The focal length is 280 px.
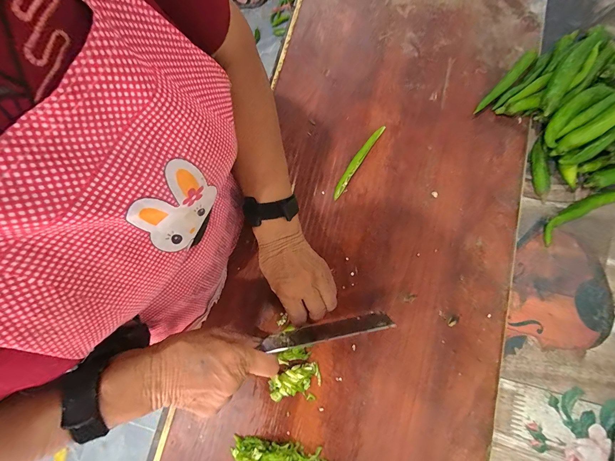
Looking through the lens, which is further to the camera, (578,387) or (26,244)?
(578,387)

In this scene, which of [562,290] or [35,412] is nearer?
[35,412]

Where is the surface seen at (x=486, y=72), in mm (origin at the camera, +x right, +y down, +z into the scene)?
(287, -253, 451)

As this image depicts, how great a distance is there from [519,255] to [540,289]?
52mm

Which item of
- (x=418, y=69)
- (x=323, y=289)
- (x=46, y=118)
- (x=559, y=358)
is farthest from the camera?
(x=418, y=69)

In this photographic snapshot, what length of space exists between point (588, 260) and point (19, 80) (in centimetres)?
59.8

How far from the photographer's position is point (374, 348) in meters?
0.374

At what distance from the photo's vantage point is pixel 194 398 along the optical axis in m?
0.267

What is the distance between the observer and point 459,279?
0.385m

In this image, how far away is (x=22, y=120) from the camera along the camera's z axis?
5.14 inches

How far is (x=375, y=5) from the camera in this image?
0.483 meters

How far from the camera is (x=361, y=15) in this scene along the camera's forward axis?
0.469 metres

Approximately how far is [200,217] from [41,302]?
0.113 metres

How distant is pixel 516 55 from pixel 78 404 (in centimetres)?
69.5

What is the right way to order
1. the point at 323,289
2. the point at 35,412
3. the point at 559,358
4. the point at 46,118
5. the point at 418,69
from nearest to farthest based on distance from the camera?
the point at 46,118 < the point at 35,412 < the point at 323,289 < the point at 559,358 < the point at 418,69

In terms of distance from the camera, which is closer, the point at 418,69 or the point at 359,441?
the point at 359,441

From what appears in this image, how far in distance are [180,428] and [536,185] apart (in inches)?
23.76

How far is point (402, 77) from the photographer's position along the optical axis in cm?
45.5

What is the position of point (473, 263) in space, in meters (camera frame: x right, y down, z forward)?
(0.229, 0.045, 0.389)

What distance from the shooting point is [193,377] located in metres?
0.261

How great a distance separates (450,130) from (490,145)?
6.1cm

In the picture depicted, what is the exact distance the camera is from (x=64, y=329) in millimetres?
175

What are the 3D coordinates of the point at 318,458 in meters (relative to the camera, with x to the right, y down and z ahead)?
(0.013, 0.283, 0.350)
